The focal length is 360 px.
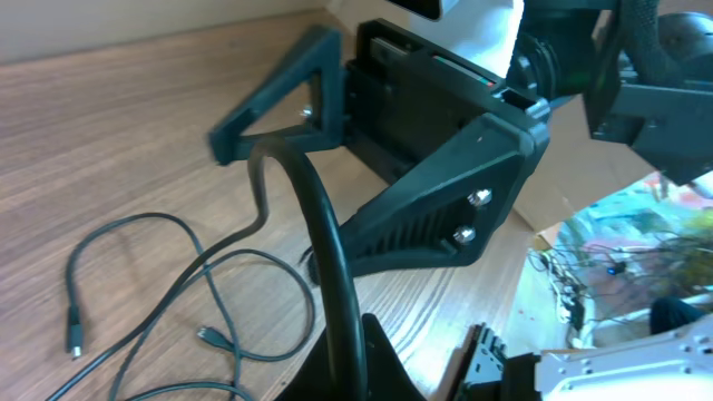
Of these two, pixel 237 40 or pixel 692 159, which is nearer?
pixel 692 159

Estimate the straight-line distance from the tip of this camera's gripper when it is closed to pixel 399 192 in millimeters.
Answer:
46

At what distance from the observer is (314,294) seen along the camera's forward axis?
512 millimetres

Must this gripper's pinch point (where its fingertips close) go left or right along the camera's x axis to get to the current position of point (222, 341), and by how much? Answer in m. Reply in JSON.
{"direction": "left", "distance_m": 0.155}

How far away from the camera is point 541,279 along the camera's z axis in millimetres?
2184

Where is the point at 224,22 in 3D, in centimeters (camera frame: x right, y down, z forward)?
(-25.6, -34.5, 69.3)

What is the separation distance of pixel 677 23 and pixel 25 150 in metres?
0.592

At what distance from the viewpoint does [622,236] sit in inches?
84.63

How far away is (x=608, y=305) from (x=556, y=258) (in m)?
0.417

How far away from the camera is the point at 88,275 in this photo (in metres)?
0.383

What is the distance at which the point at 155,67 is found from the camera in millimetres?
559

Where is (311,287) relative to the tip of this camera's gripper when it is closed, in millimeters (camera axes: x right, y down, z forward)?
(-64, 89, 420)

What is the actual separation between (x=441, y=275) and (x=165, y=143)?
0.504 meters

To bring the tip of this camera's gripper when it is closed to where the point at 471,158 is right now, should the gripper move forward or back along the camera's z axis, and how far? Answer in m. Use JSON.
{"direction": "forward", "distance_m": 0.023}

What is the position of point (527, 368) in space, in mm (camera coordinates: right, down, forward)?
(214, 209, 449)

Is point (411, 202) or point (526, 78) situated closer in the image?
point (411, 202)

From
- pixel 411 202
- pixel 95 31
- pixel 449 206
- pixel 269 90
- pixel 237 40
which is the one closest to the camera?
pixel 411 202

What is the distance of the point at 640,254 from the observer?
2.158 m

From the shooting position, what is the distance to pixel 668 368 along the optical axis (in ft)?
1.065

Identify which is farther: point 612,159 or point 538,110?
point 612,159

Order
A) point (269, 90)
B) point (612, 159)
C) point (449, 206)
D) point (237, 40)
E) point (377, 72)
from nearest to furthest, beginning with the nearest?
point (449, 206)
point (269, 90)
point (377, 72)
point (237, 40)
point (612, 159)

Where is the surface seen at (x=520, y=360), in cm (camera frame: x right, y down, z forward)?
(21.3, 20.7, 46.7)

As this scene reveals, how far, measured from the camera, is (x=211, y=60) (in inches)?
24.67

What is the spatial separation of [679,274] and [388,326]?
242.3cm

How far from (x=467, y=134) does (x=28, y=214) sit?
1.537 feet

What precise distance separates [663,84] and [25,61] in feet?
2.136

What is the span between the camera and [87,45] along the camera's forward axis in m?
0.513
